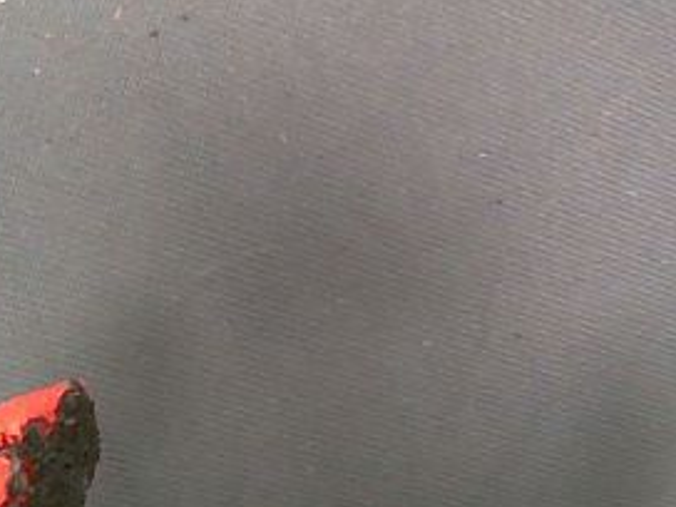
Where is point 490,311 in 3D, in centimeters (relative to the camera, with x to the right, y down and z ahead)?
(2.6, 1.0, 16.1)

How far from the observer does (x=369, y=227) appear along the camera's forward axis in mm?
155

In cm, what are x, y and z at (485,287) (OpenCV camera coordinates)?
(2.5, 0.5, 16.1)

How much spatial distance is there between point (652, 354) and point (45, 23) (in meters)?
0.11

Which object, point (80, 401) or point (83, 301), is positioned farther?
point (83, 301)

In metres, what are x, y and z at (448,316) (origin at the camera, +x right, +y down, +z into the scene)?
(0.019, 0.010, 0.160)

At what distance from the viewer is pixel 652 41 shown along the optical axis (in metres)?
0.16

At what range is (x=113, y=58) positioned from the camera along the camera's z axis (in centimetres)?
14.4

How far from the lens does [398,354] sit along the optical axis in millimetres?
160

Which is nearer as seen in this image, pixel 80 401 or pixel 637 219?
pixel 80 401

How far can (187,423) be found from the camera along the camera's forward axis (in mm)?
155

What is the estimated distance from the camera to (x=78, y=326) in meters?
0.15

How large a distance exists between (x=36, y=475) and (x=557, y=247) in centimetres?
9.8

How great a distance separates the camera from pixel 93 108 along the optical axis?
145mm

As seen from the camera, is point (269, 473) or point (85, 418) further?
point (269, 473)

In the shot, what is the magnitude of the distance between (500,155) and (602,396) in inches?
1.85

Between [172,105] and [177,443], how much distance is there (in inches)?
2.07

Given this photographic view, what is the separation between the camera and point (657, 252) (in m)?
0.17

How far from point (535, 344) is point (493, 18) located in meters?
0.06

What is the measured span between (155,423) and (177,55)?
0.06m

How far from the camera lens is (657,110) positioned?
0.528ft
